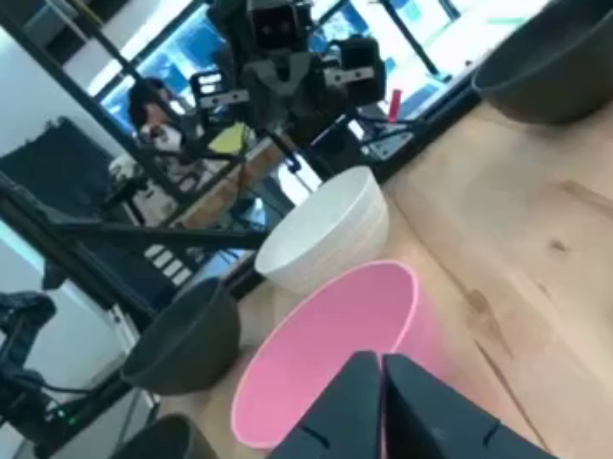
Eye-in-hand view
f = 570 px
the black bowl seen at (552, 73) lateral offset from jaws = Right: 16.2 cm
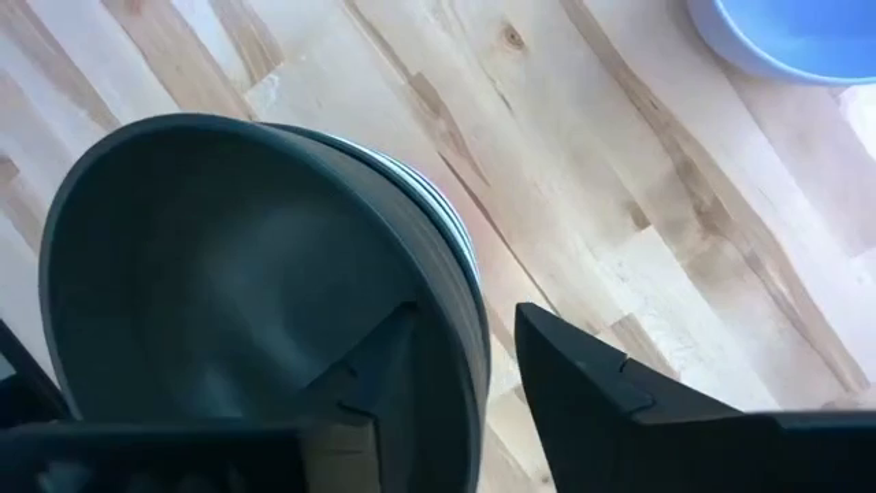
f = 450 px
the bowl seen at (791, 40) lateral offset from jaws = Right: 20.2 cm
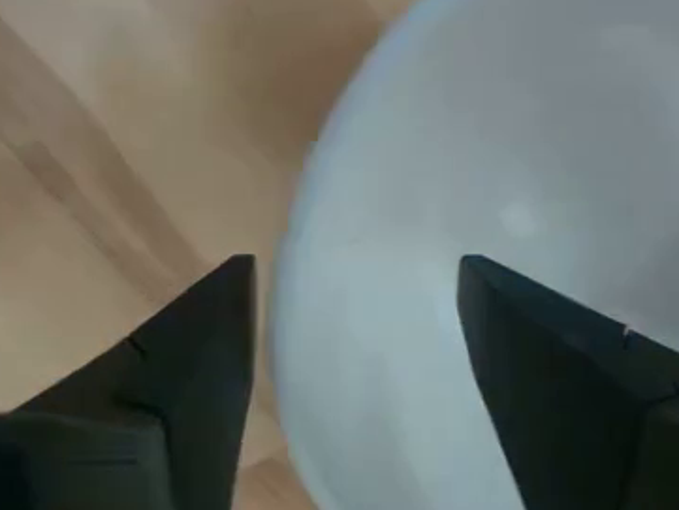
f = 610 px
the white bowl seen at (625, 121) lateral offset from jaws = Right: 6.6 cm
